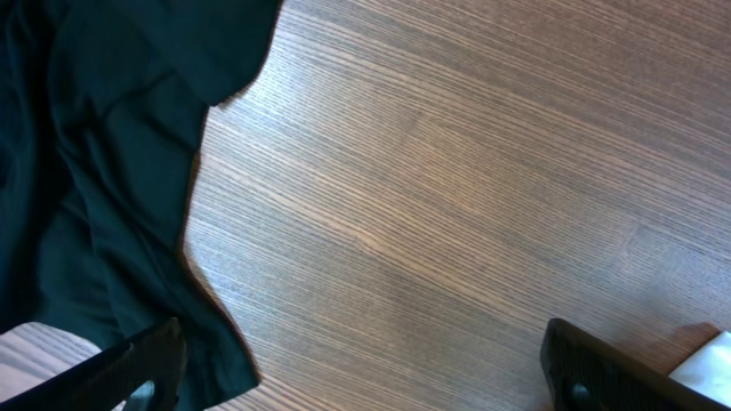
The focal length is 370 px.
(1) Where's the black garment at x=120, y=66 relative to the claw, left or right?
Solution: Left
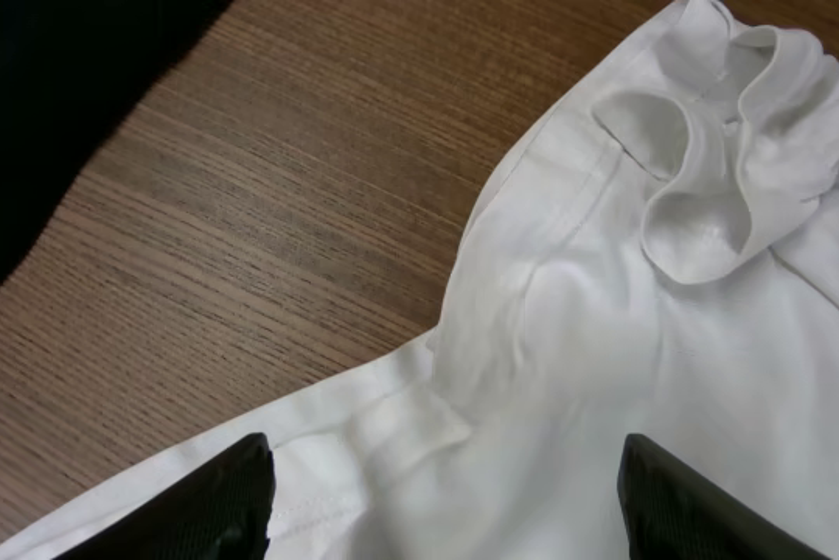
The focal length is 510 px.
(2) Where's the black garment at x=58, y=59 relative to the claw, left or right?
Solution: Left
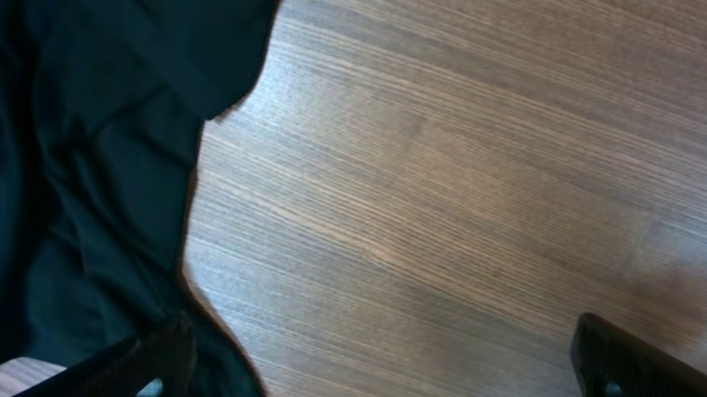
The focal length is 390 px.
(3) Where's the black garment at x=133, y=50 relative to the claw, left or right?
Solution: Left
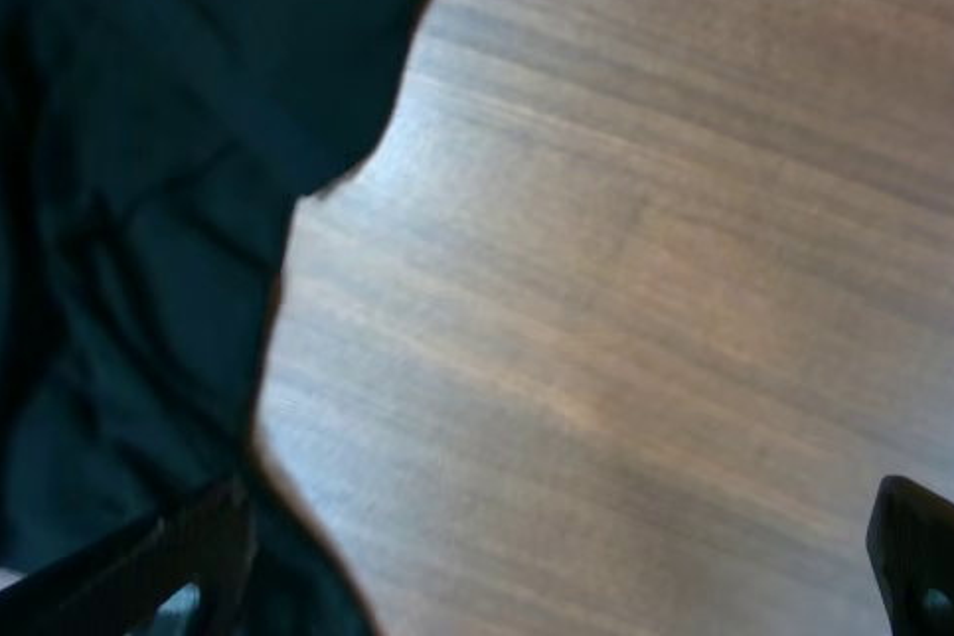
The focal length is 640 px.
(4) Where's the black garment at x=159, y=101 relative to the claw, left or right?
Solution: Left
